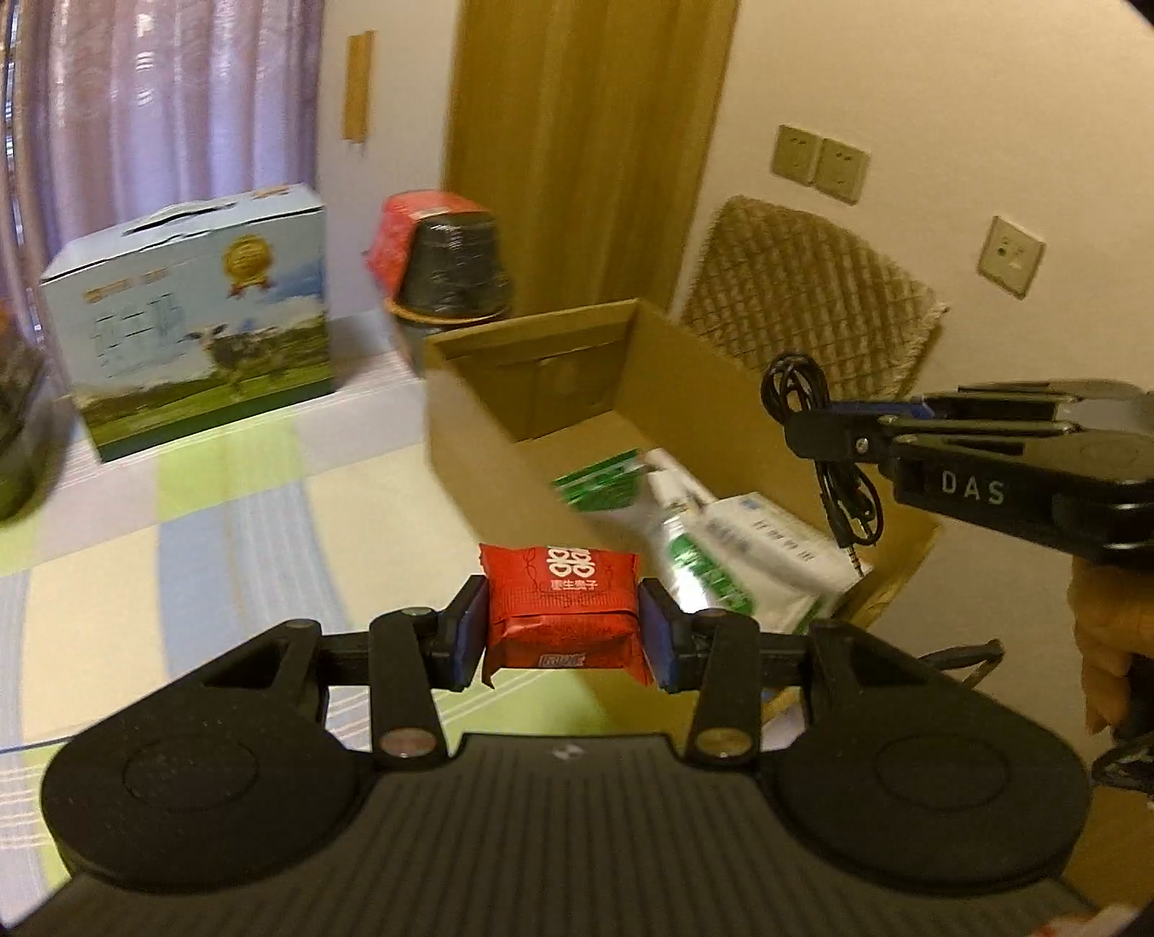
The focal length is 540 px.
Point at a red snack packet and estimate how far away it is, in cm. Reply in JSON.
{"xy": [562, 606], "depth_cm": 14.0}
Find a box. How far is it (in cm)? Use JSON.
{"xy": [186, 313], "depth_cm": 37.7}
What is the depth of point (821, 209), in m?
0.73
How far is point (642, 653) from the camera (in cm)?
14.0
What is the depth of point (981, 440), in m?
0.11
